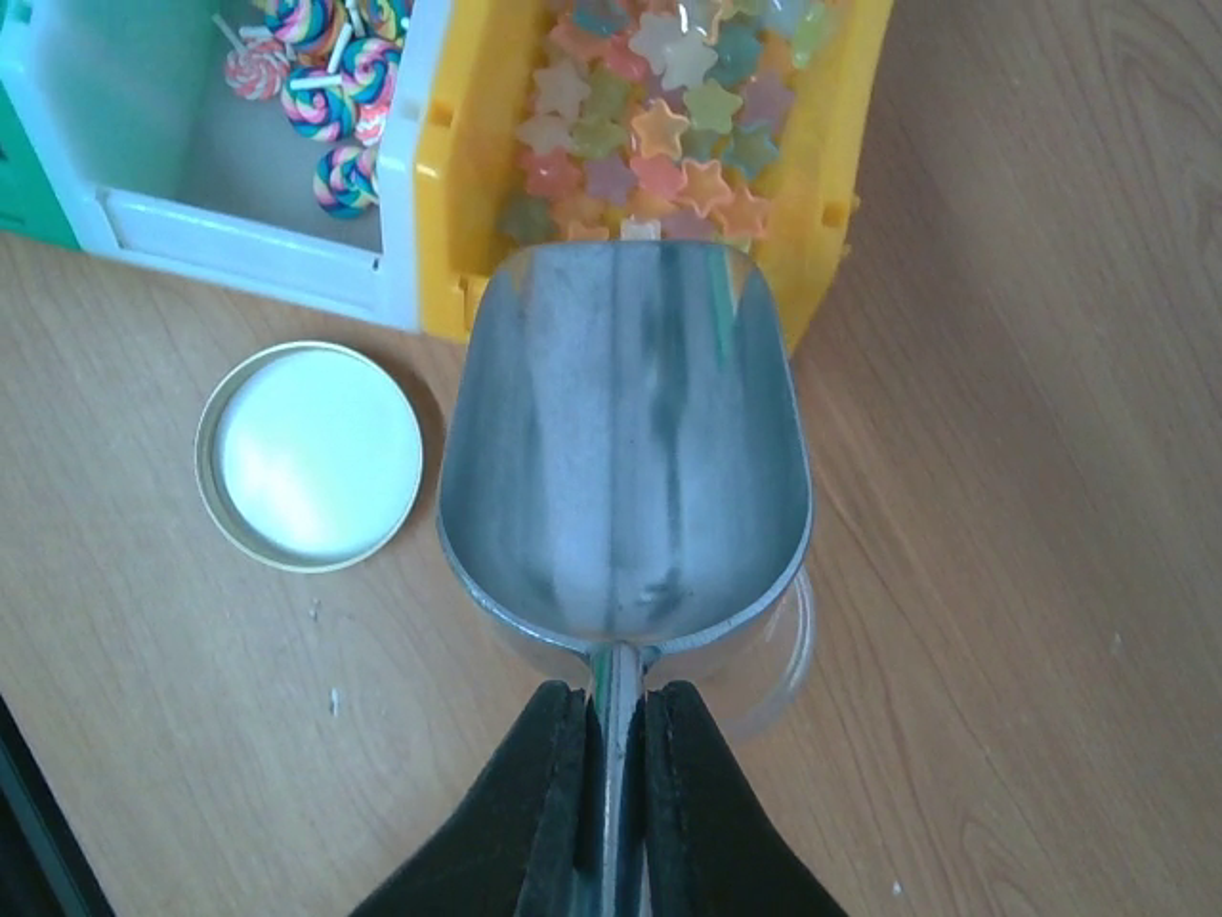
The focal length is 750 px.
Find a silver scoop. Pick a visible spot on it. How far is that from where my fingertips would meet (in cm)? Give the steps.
Where the fingertips would meet: at (620, 722), depth: about 9.5 cm
Silver scoop: at (625, 514), depth: about 10.8 cm
Forward = object depth - fingertip depth = 10.8 - 9.5 = 1.3 cm
Right of the fingertips: about 0.1 cm
Down from the fingertips: about -2.6 cm
Straight-line distance = sqrt(forward^2 + right^2 + down^2) = sqrt(1.3^2 + 0.1^2 + (-2.6)^2) = 2.9 cm
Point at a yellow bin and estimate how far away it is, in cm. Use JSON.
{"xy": [493, 42], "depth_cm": 21.7}
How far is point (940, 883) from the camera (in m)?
0.291
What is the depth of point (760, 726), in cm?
29.0
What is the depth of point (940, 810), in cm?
29.1
